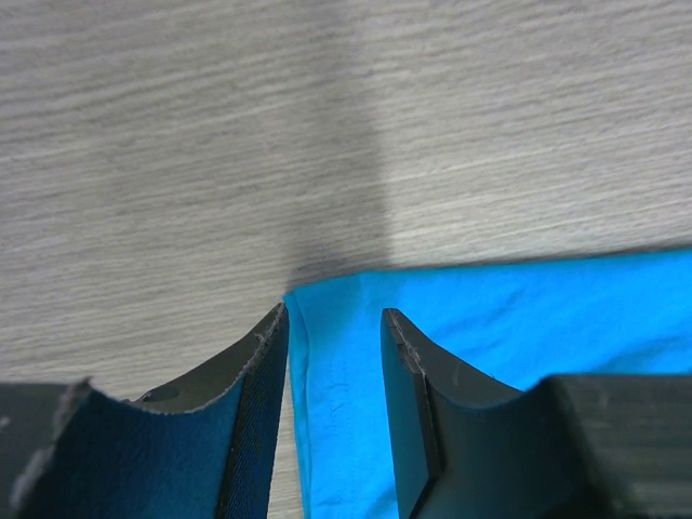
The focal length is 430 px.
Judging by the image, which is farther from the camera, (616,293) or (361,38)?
(616,293)

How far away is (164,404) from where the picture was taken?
6.8 centimetres

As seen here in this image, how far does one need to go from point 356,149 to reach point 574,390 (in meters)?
0.141

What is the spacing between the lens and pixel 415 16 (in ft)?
0.503

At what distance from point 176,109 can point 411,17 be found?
0.094 m

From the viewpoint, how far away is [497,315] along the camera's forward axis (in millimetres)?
176

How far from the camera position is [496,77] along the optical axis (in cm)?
15.8

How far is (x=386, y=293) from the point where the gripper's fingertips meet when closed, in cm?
3.2

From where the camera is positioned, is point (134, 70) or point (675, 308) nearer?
point (134, 70)

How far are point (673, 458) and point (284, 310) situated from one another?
11.9 centimetres

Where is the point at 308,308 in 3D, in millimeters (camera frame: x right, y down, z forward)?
(-16, 19, 176)

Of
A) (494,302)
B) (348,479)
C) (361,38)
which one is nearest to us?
(361,38)

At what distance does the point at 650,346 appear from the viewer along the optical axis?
0.183m

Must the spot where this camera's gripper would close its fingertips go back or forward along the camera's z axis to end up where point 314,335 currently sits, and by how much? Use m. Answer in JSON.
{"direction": "forward", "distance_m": 0.029}

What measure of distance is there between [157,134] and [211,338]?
8.6 centimetres

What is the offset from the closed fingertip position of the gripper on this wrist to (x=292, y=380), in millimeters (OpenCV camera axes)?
(-20, 33, 35)

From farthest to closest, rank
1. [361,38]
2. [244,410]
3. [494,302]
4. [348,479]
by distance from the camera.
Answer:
1. [348,479]
2. [494,302]
3. [361,38]
4. [244,410]

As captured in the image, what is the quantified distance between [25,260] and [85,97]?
72mm

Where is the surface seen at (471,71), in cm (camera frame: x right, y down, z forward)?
(4.7, -7.1, 15.8)

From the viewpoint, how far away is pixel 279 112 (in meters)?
0.161

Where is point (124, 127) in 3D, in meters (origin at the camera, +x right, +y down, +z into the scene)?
(-0.085, -0.052, 0.162)

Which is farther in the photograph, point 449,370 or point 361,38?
point 361,38

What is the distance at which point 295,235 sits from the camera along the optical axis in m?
0.173

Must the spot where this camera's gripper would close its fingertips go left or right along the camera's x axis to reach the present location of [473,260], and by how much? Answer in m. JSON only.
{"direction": "right", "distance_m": 0.055}

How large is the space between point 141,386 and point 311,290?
0.297 ft

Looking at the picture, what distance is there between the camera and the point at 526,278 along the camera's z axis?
0.568 feet

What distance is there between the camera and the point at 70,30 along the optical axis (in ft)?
0.504
